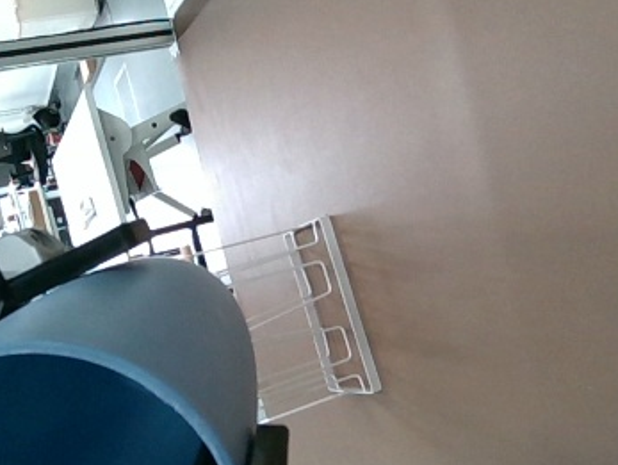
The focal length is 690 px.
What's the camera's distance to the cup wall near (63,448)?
0.207 metres
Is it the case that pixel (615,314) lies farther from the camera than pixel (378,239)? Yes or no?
No
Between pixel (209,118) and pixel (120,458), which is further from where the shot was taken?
Pixel (209,118)
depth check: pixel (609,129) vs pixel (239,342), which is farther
Pixel (609,129)
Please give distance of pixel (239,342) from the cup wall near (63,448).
0.065 metres
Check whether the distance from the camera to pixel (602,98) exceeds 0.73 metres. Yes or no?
No
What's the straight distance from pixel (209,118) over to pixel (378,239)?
0.530 metres
